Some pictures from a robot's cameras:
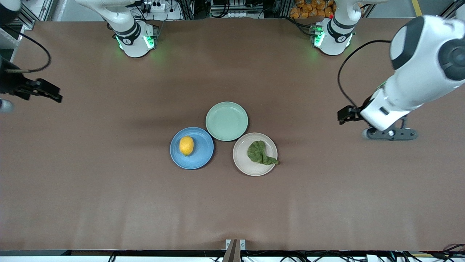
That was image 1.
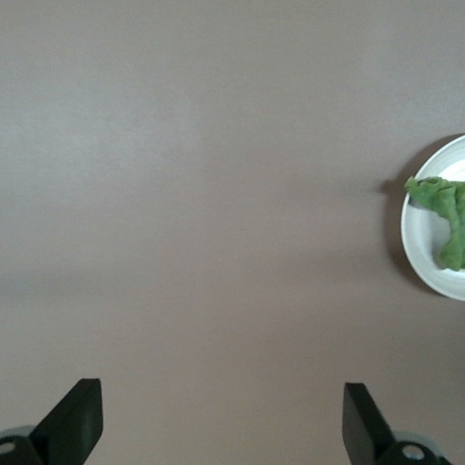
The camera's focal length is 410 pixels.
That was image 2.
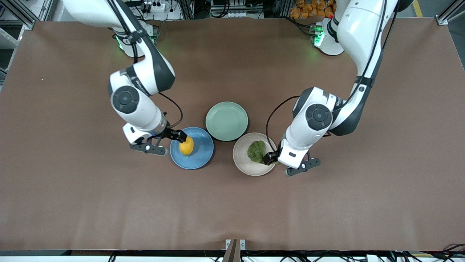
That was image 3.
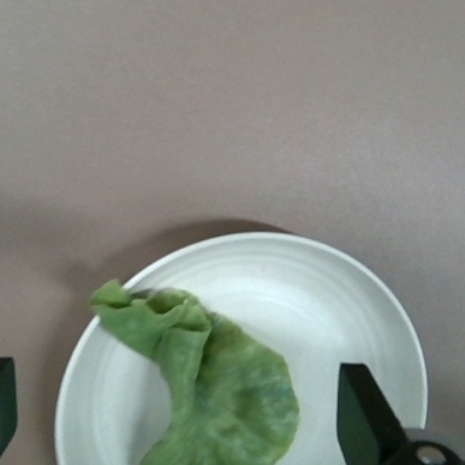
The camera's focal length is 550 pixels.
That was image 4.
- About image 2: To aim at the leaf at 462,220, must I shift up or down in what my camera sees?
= up
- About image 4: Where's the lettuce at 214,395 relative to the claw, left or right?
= right
